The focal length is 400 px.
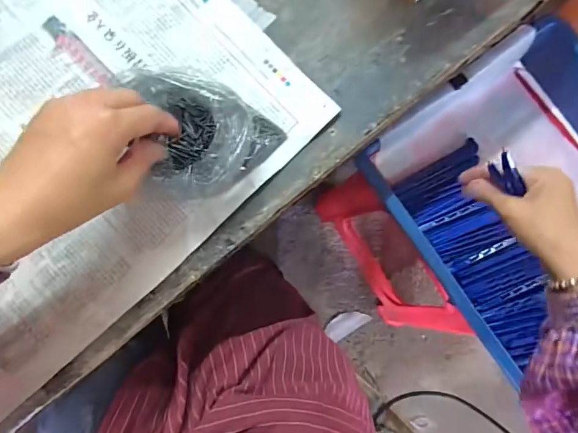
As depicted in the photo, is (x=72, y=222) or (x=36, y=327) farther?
(x=36, y=327)

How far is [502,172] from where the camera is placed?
0.36 m

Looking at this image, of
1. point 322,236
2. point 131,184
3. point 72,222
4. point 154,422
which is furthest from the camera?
point 322,236

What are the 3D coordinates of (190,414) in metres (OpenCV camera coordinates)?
(-0.099, 0.199, 0.399)

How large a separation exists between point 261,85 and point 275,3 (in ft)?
0.26

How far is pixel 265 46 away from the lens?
360 mm

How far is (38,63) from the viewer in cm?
35.9

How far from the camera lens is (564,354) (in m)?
0.31

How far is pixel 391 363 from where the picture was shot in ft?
3.08

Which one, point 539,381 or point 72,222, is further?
point 539,381

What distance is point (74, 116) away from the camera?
0.784 feet

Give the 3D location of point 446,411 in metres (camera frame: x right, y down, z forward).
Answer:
(0.344, 0.428, 0.866)

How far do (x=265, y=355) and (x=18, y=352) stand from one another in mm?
232

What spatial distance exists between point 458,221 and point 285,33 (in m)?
0.29

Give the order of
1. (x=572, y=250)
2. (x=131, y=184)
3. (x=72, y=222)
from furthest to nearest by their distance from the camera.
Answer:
(x=572, y=250), (x=131, y=184), (x=72, y=222)

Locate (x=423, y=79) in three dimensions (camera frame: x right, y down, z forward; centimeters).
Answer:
(12.0, -12.2, 35.3)

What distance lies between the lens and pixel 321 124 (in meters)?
0.35

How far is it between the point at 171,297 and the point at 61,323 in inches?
3.53

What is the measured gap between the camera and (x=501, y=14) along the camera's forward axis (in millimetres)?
357

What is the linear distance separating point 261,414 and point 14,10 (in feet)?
1.45

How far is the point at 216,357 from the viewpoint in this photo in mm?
422

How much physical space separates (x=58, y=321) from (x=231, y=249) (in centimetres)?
15.3

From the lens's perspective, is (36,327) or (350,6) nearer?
(36,327)
